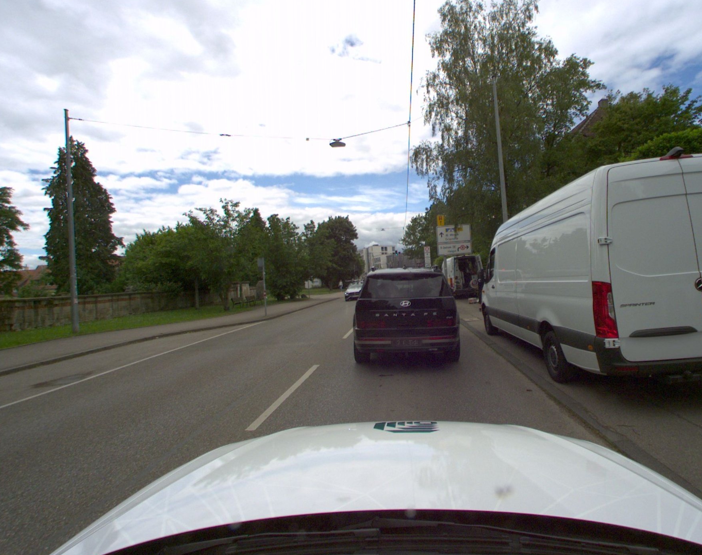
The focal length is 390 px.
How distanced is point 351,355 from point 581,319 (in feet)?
15.1

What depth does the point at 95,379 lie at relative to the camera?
7939 mm

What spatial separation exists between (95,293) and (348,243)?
3866 cm

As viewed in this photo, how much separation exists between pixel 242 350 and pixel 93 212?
49898 mm

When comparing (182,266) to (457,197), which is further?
(182,266)

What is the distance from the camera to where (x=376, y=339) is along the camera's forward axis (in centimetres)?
621

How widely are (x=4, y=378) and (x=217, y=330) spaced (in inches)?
280

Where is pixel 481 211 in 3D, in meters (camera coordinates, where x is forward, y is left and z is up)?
(18.96, -6.75, 3.34)

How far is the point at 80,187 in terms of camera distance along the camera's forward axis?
160 ft

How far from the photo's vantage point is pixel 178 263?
85.0ft

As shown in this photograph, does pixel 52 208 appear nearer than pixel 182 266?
No

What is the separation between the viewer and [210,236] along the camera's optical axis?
22958 mm

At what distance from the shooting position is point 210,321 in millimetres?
18831

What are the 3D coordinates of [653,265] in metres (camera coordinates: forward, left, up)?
(3.55, -3.08, 0.12)

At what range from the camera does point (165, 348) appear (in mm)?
11715

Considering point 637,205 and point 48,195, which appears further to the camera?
point 48,195

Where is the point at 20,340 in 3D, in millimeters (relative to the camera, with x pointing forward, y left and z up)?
(14308, 10663, -2038)

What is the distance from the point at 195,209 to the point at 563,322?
69.5ft

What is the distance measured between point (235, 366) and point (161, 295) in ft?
73.8

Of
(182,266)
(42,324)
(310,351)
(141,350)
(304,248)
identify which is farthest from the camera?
(304,248)

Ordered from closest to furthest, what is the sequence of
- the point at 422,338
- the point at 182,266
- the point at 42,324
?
the point at 422,338, the point at 42,324, the point at 182,266

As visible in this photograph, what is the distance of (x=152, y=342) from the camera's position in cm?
1344

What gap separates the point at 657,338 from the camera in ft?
11.5
